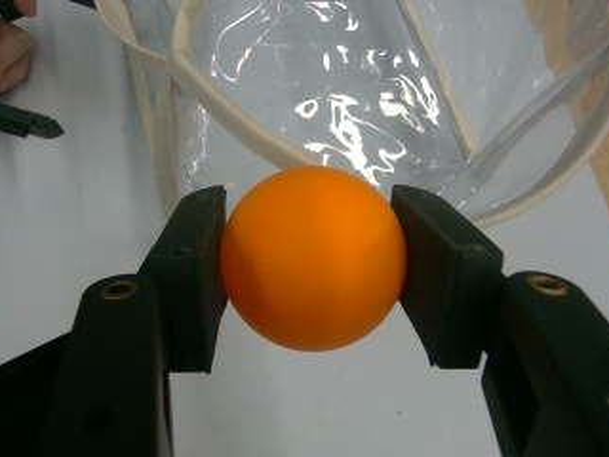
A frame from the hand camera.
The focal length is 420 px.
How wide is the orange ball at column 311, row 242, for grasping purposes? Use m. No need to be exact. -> 0.04
